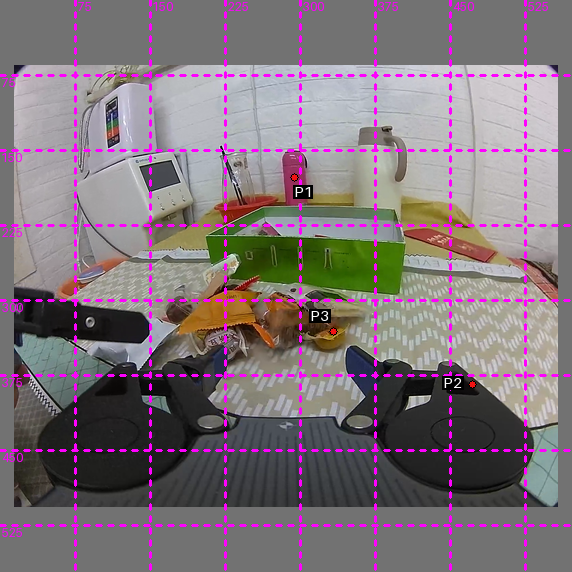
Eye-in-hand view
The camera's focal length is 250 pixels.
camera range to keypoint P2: 6.3 cm
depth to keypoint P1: 64.5 cm
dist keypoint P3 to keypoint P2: 16.2 cm
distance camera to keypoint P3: 22.4 cm
